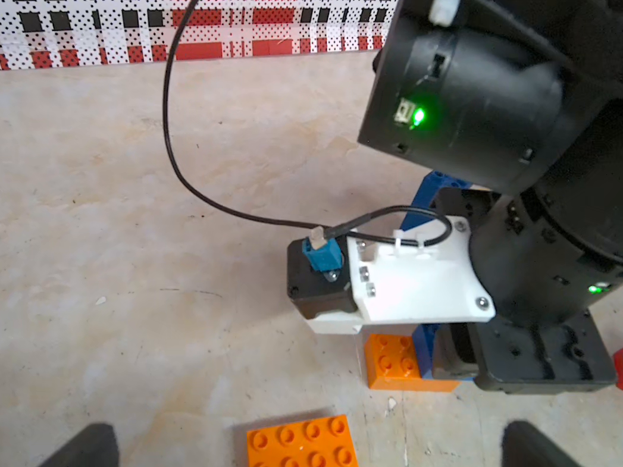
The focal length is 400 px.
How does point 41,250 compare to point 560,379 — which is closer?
point 560,379

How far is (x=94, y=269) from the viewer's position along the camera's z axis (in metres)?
0.308

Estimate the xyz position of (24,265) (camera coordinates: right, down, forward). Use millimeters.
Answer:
(-215, 21, 298)

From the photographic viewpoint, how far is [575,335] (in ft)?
0.646

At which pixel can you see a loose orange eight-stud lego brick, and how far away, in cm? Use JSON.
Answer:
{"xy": [300, 456], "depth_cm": 23.8}

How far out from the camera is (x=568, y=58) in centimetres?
11.4

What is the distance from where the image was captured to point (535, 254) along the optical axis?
0.166 m

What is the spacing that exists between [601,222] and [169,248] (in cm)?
29.1

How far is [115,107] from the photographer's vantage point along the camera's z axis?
0.433 metres

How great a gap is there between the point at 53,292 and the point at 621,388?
0.446 meters

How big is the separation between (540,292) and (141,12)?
53.5 cm

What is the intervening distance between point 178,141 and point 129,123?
0.058 meters

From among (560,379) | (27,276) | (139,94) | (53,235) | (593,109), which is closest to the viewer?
(593,109)

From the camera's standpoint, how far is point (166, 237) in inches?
13.32

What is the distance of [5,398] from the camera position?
244 millimetres

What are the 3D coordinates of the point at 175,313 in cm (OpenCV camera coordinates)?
(-10.1, 5.5, 29.9)

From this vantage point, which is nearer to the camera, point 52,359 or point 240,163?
point 52,359

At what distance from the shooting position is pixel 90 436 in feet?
0.290
